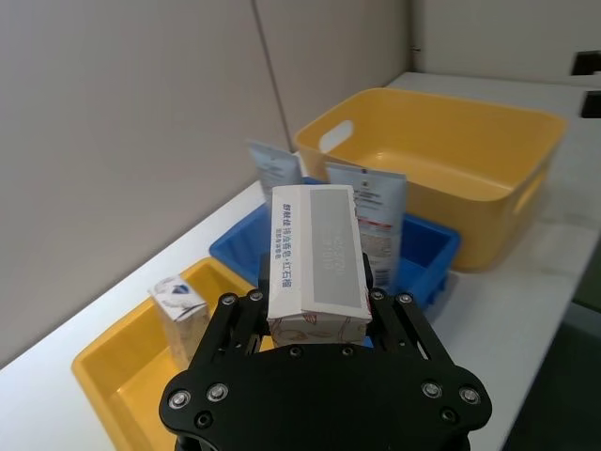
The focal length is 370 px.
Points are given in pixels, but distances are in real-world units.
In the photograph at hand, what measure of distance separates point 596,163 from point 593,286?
2.564ft

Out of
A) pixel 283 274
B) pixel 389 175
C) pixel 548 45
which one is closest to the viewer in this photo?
pixel 283 274

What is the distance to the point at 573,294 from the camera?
419mm

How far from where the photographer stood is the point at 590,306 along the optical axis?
120.4 cm

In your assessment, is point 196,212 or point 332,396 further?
point 196,212

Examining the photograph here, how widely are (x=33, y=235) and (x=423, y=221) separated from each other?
1.473ft

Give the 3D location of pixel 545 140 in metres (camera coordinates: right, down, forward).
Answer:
(0.324, -0.113, 0.483)

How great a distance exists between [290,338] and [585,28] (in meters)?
0.923

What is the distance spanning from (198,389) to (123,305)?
1.507 feet

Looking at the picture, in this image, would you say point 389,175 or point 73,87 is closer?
point 389,175

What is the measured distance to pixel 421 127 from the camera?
0.603 meters

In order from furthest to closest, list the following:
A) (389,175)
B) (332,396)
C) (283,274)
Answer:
(389,175), (283,274), (332,396)

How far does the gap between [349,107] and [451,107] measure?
0.154 metres

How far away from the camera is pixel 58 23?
0.374 meters

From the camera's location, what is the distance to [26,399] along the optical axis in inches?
16.43

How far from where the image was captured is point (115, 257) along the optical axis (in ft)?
1.679

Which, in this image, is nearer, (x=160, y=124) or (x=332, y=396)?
(x=332, y=396)

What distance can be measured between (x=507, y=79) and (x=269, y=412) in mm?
1008

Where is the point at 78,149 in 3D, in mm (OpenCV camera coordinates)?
(-257, -88, 424)

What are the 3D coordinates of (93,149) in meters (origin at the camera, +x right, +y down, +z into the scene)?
(-0.247, -0.091, 0.438)

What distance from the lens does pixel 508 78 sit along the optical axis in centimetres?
86.7

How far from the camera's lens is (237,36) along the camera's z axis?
549 millimetres

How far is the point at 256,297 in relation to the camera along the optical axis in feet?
0.489
